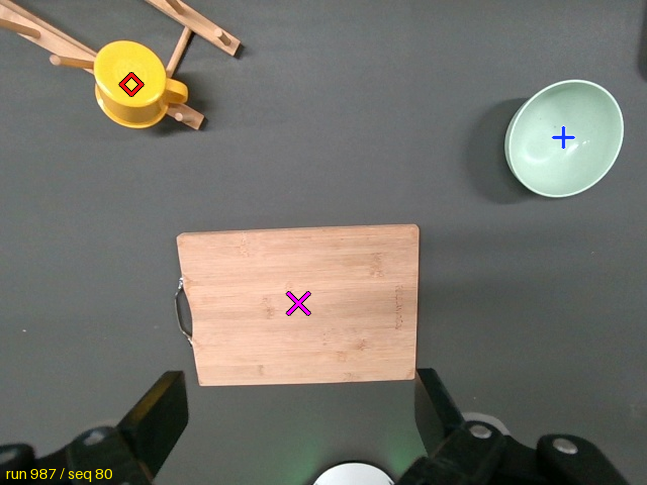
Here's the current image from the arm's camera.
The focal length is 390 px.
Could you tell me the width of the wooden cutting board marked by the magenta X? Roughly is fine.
about 33 cm
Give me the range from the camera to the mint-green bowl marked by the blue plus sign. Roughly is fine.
about 50 cm
